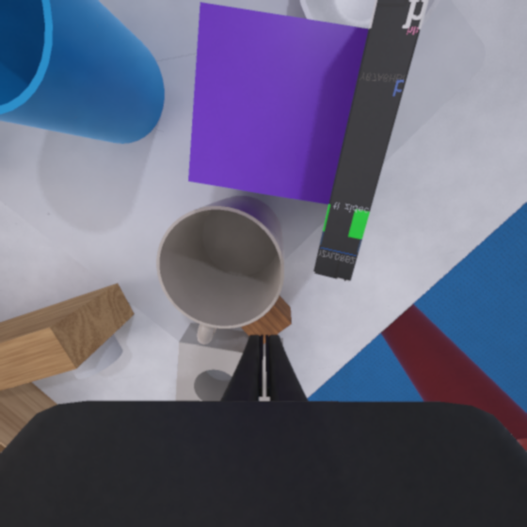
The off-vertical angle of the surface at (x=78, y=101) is 0 deg.
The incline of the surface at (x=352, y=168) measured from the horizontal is 15 deg.
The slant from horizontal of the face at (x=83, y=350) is 90 deg.
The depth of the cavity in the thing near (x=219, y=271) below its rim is 8.6 centimeters.
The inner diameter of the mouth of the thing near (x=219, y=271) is 6.9 centimeters.
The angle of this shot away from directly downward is 18 deg.
